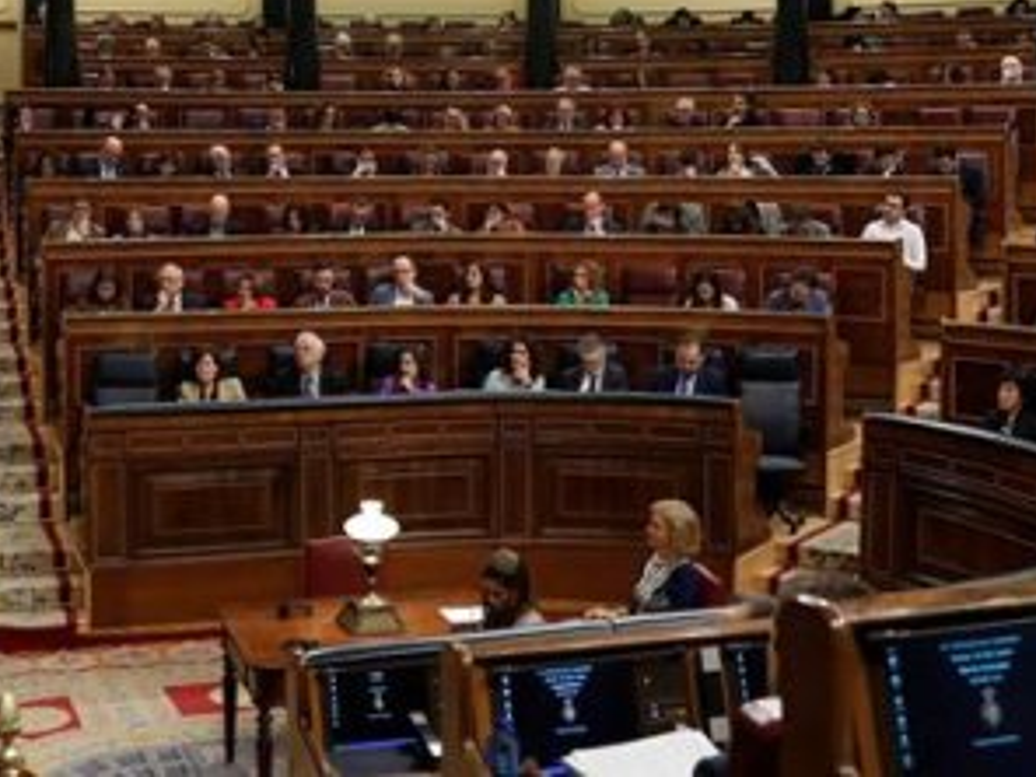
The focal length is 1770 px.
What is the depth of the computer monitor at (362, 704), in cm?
440.6
